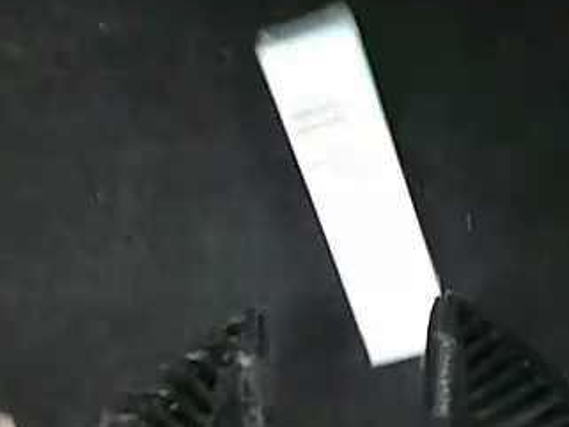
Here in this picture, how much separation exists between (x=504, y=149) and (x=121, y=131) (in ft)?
0.223

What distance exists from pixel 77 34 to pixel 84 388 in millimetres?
69

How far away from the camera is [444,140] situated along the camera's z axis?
14.1cm

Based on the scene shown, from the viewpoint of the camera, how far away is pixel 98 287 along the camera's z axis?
155 millimetres

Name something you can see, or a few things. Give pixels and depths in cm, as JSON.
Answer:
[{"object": "black table", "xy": [2, 43], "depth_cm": 14.0}, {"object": "white block", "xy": [346, 174], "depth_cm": 14.1}]

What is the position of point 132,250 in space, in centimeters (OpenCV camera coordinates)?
(-2.8, 0.7, 15.2)

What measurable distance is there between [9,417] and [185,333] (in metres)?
0.041

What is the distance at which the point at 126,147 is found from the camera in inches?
5.71

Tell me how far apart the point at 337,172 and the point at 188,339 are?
4.6cm

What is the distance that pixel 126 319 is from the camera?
0.517 feet

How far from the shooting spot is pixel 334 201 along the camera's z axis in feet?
0.468

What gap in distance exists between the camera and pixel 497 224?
0.146 m

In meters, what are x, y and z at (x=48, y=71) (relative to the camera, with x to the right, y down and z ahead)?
(-0.039, -0.024, 0.141)

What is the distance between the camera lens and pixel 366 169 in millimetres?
140

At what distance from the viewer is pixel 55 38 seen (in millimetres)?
139
